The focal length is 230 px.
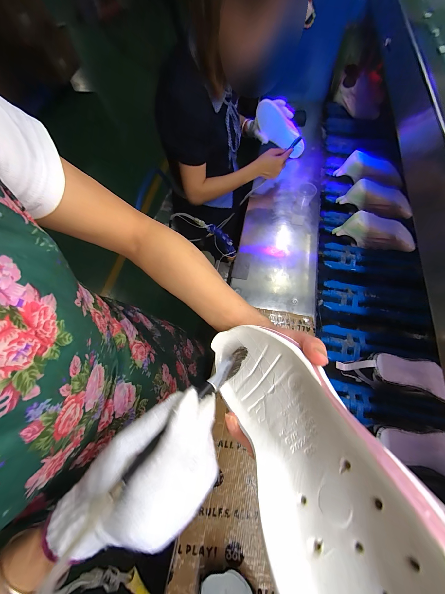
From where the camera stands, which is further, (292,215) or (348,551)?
(292,215)

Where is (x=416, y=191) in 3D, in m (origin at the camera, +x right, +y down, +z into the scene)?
(0.589, -0.321, 0.708)

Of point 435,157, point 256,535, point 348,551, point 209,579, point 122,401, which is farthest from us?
point 435,157

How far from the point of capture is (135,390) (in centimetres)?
33.3

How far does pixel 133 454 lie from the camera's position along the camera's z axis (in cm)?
19.0

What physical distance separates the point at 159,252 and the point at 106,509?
251 mm

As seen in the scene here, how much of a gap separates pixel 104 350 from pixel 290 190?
2.403ft

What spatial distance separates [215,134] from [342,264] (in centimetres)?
56.9

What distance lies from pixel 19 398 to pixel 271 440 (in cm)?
17.7

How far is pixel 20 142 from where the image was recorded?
7.03 inches

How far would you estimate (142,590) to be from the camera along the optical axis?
0.312 m

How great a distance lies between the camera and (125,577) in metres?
0.301

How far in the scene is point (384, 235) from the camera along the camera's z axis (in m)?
0.632

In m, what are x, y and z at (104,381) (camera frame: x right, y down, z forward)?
(-0.129, 0.093, 0.256)

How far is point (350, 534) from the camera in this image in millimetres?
116

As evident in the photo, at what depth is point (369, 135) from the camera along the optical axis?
2.837 ft

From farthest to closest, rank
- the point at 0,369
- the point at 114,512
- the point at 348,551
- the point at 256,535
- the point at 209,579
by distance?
the point at 256,535 > the point at 209,579 > the point at 114,512 > the point at 0,369 > the point at 348,551

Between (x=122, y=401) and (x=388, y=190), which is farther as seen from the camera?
(x=388, y=190)

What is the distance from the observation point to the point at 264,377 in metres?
0.231

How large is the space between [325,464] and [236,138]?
35.20 inches

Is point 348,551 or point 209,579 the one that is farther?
point 209,579

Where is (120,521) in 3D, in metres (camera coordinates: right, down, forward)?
(-0.069, 0.151, 0.158)

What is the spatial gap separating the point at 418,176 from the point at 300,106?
0.582 m
